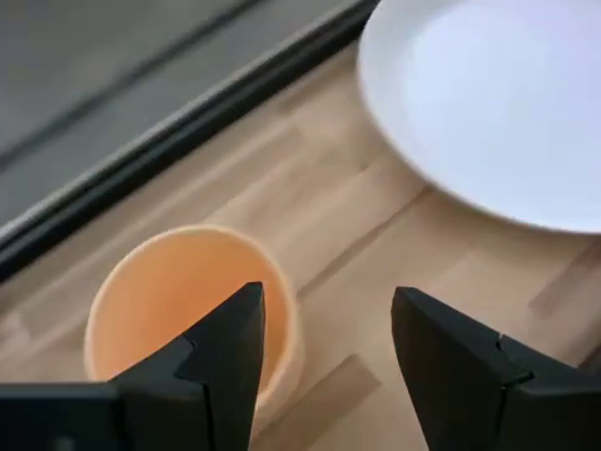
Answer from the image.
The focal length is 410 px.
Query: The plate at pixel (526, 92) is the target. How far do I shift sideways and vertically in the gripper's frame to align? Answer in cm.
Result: Right 17.2 centimetres and up 4.9 centimetres.
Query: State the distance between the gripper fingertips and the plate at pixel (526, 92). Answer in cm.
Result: 29.6 centimetres.
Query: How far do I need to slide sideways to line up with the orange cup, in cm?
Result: Left 6.2 centimetres.
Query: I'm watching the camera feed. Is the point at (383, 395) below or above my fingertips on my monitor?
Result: Below.
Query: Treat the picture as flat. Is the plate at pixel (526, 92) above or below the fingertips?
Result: Above.
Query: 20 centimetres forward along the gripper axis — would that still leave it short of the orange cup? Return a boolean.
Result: False
